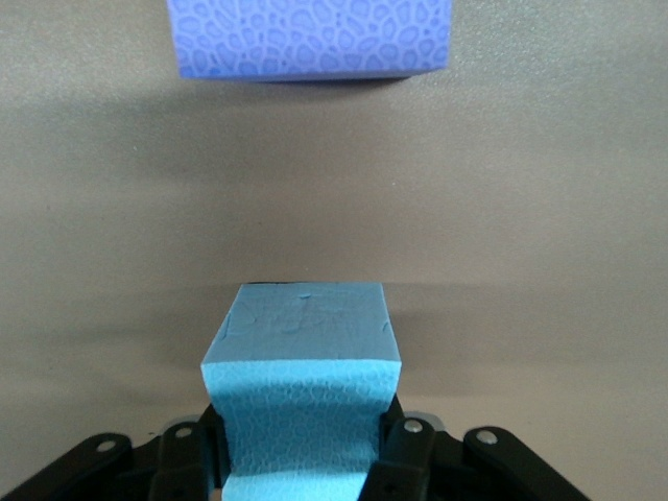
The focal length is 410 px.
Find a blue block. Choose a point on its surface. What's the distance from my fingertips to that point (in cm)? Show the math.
Where the fingertips would meet: at (310, 399), depth: about 16.4 cm
Blue block: at (267, 41), depth: about 7.9 cm
Ahead = object depth - fingertip depth = 7.9 - 16.4 = -8.5 cm
Right of the fingertips: about -0.3 cm
Down from the fingertips: about -10.2 cm
Straight-line distance = sqrt(ahead^2 + right^2 + down^2) = sqrt((-8.5)^2 + (-0.3)^2 + (-10.2)^2) = 13.3 cm
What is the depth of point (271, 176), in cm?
14.9
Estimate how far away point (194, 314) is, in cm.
17.3
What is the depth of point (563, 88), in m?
0.133
